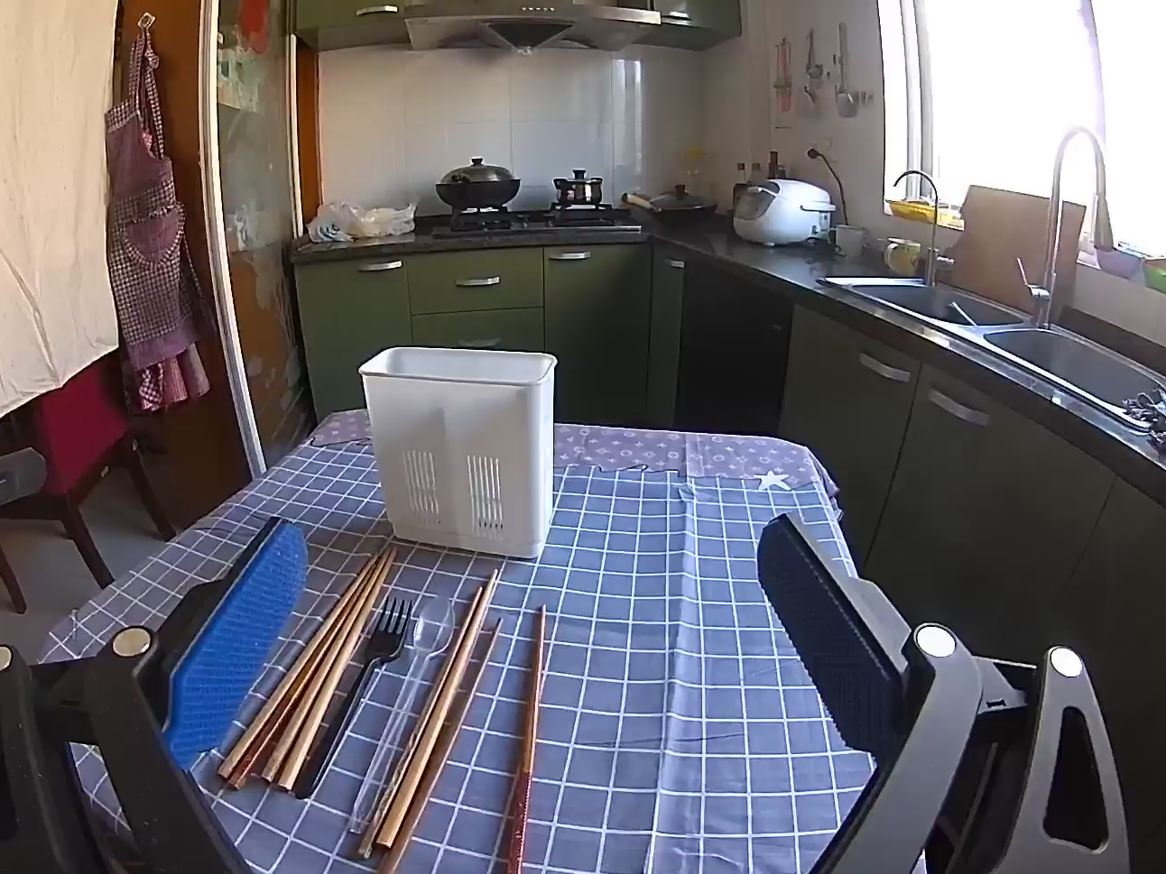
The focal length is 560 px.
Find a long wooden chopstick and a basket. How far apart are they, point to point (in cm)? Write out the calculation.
Long wooden chopstick: pixel (437, 756), depth ≈ 26.1 cm
Basket: pixel (462, 426), depth ≈ 40.1 cm
Gap across the image ≈ 18.1 cm
Depth gap = 40.1 - 26.1 = 14.0 cm
Straight-line distance = √(gap across the image² + depth gap²) = √(18.1² + 14.0²) = 22.9 cm
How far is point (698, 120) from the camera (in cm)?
232.6
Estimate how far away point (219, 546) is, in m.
0.44
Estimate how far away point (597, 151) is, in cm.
231.6
